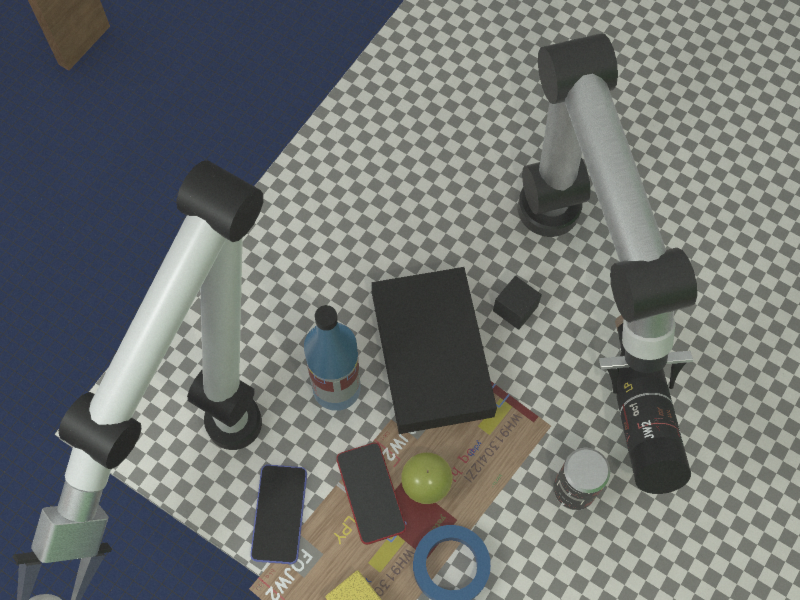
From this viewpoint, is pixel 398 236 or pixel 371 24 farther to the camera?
pixel 371 24

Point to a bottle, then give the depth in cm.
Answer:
(651,429), 150.0 cm

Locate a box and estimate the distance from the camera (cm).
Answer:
[433,350], 169.4 cm

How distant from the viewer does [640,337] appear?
4.823 feet

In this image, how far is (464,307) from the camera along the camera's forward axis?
1.723 meters

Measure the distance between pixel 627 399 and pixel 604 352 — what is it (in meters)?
0.199

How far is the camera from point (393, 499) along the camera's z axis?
64.70 inches

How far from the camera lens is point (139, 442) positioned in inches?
66.33

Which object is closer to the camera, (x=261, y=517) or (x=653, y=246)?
(x=653, y=246)

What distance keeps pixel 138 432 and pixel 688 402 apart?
0.867 m

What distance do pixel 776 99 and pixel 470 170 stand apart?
0.568m

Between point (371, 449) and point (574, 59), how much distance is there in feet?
2.143

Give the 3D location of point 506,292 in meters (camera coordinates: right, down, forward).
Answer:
(0.169, -0.012, 1.730)

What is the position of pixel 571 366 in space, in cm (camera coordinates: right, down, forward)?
(27.4, 10.6, 173.8)

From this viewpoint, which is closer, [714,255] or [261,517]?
[261,517]

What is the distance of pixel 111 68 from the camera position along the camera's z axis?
3.008m

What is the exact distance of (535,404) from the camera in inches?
67.42

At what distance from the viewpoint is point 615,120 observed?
1.472 m

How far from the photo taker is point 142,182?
9.410 feet
